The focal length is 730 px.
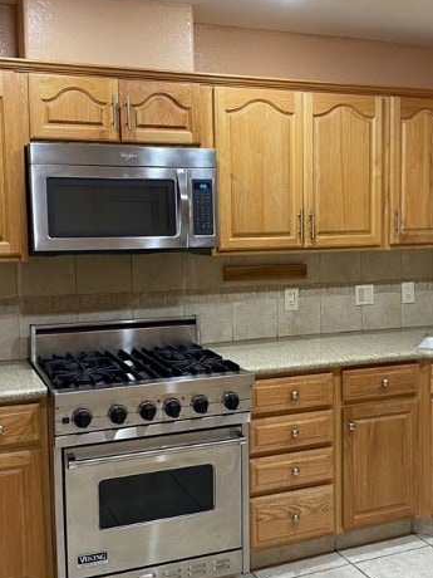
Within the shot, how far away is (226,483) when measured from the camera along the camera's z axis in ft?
9.61

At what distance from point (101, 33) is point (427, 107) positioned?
1610 millimetres

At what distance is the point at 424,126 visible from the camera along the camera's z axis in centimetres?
356

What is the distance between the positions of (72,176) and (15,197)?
241 millimetres

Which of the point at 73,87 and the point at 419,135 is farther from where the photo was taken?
the point at 419,135

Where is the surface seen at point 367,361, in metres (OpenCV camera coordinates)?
(0.67, 0.32, 3.21)

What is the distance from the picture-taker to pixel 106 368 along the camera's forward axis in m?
2.98

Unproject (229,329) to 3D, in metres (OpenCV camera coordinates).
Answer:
(0.06, 0.20, 3.62)

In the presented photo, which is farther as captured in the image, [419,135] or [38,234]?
[419,135]

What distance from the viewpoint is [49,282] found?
3.30 metres

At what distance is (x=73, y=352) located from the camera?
331 cm

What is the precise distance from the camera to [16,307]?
3.26 meters

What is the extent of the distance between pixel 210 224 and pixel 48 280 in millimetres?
784

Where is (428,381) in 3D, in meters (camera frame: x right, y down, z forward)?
(0.99, 0.43, 3.33)

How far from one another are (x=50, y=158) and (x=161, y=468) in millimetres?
1269

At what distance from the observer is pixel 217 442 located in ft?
9.51

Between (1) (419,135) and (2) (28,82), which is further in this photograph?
(1) (419,135)

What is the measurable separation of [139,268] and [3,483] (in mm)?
1172

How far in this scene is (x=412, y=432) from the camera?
11.0ft

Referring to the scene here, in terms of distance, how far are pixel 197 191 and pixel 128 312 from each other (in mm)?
711

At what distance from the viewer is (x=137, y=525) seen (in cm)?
280
